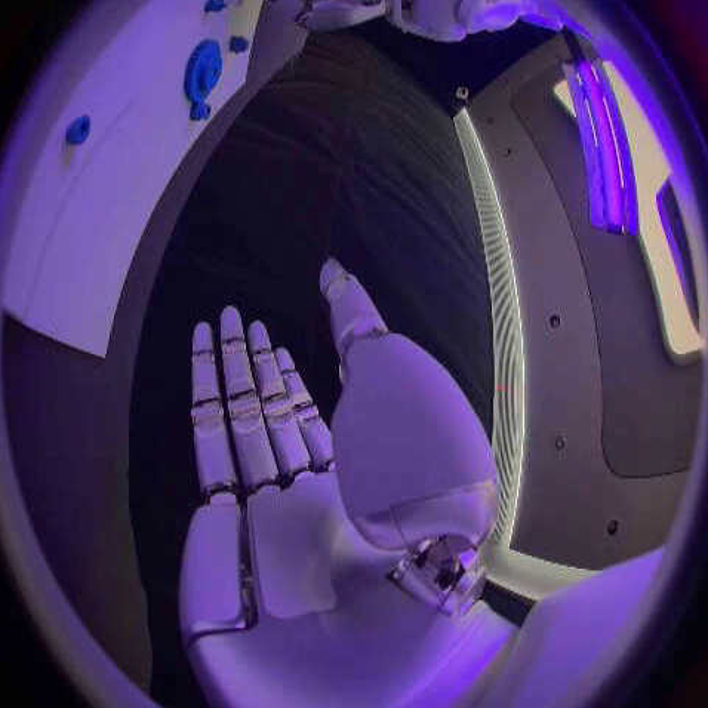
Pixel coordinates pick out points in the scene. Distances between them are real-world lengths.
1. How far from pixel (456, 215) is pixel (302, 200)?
1066mm
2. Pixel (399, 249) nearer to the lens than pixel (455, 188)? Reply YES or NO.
YES
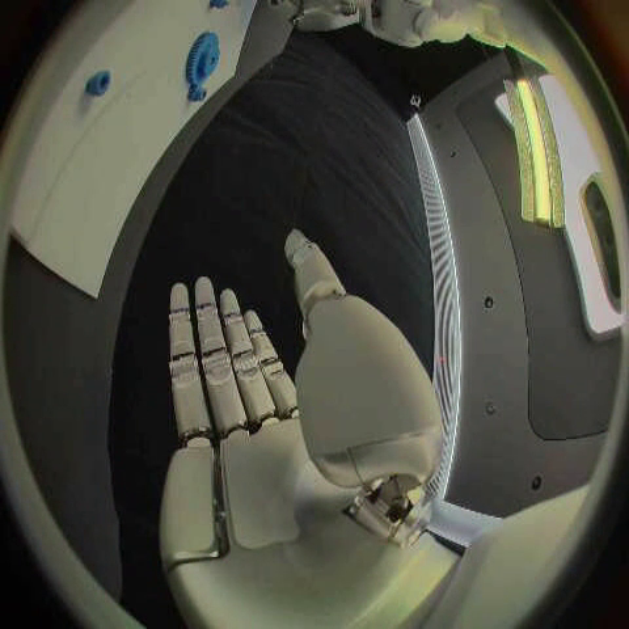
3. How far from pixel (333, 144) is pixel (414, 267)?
829mm
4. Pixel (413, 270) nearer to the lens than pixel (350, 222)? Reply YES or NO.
NO
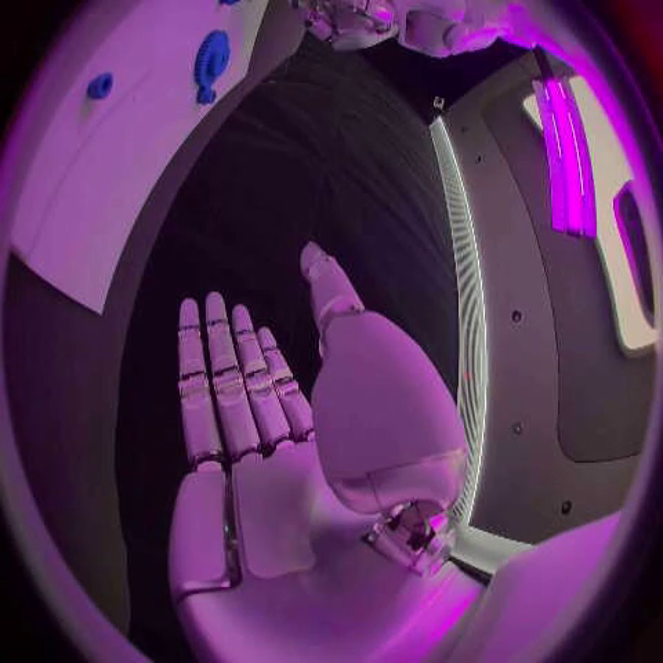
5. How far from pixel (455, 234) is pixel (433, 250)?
429mm
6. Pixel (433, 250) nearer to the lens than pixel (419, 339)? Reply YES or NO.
NO
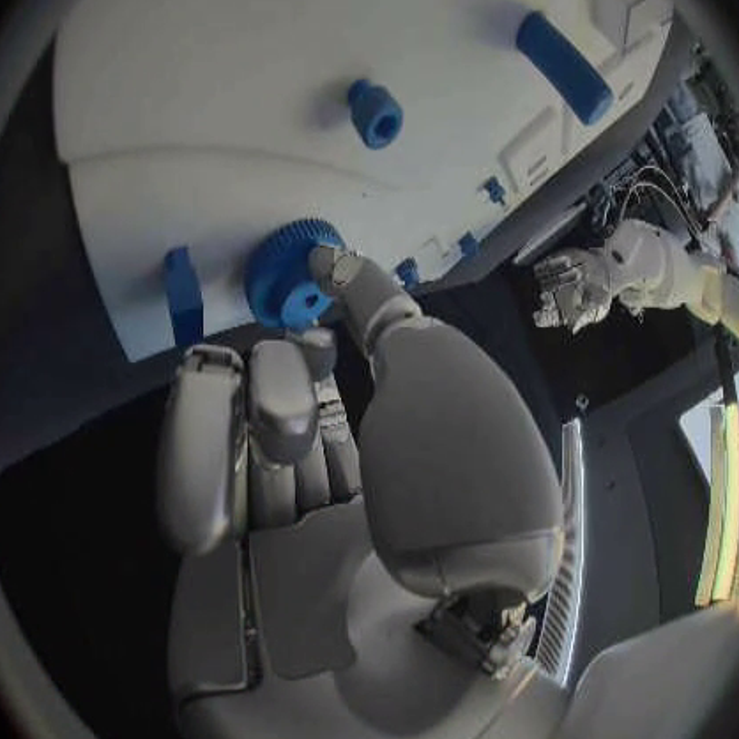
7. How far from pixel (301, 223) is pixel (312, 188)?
16mm
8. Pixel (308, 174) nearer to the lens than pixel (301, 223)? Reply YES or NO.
YES
